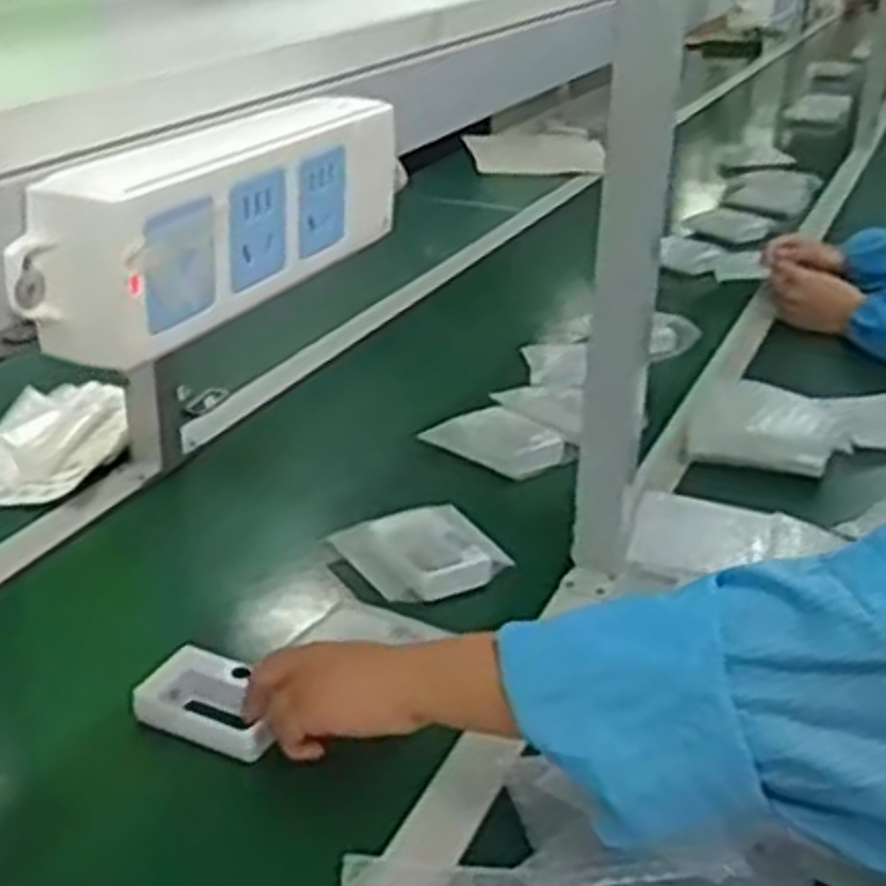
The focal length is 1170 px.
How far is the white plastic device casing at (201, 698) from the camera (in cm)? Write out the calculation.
Edge pixels: (133, 689), (271, 742)
Physical size: about 9.8 cm
Apparent size = sqrt((271 - 133)^2 + (742 - 689)^2) = 148 px
Distance from the camera = focal length * physical size / apparent size = 1170 * 9.8 / 148 = 77.5 cm
